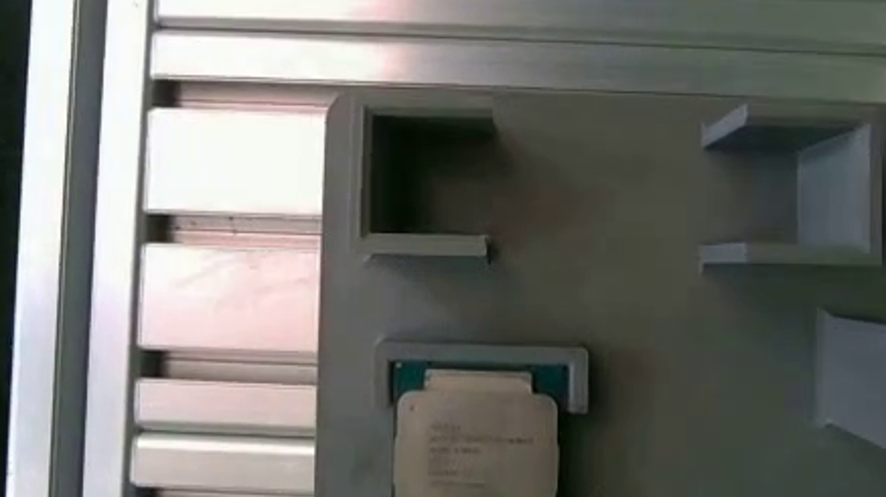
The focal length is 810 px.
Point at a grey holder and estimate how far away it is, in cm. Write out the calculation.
Position in the image: (824, 211)
Opposite edges: (790, 104), (790, 262)
Size in the image = 262 - 104 = 158 px
Physical size ≈ 3.8 cm
Depth = focal length * physical size / size in the image = 810 * 3.8 / 158 = 19.5 cm
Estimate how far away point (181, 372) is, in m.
0.239
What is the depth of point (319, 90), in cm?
24.0
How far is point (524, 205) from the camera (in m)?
0.230
